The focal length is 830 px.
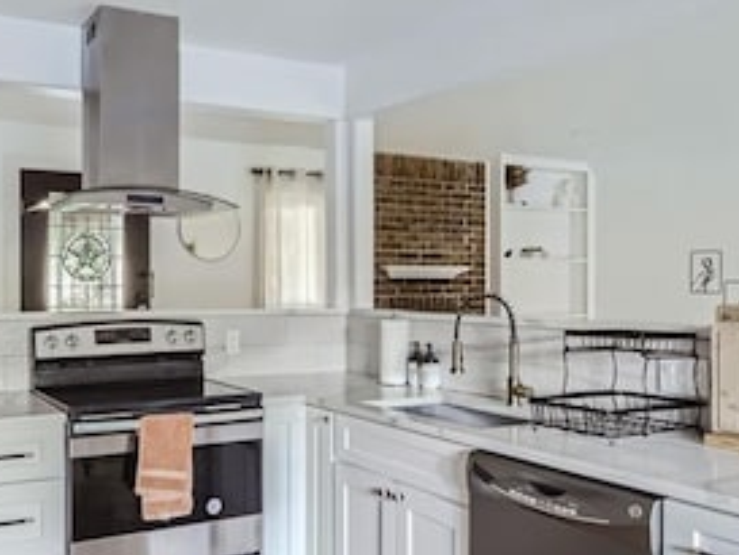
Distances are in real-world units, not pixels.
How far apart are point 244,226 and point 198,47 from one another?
9.00ft

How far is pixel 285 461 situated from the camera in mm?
3294

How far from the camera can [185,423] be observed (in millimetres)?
2891

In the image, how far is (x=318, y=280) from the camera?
6.63m

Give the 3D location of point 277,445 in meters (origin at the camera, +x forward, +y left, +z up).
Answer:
(3.27, 0.37, -0.66)

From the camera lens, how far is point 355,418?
9.81 ft

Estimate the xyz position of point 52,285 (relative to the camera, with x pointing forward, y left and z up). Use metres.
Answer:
(5.13, 2.04, -0.05)

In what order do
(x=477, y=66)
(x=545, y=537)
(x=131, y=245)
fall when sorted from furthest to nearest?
(x=131, y=245) → (x=477, y=66) → (x=545, y=537)

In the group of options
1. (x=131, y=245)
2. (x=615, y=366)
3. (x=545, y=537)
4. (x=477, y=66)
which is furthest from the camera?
(x=131, y=245)

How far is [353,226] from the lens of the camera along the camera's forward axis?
4.11m

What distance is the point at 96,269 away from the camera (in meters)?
5.41

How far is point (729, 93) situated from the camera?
5424 millimetres

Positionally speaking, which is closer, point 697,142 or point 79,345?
point 79,345

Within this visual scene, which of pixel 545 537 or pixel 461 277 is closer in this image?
pixel 545 537

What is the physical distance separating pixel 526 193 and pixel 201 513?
403cm

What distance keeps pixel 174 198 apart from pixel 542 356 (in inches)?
59.6

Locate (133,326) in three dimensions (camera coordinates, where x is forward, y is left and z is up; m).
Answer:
(3.41, 1.00, -0.21)

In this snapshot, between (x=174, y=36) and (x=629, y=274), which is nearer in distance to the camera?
(x=174, y=36)

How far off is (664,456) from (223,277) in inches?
174

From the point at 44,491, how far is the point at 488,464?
151 cm

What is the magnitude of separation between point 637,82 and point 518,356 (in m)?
2.88

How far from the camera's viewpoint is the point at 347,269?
4148 mm

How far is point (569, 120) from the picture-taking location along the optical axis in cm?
592
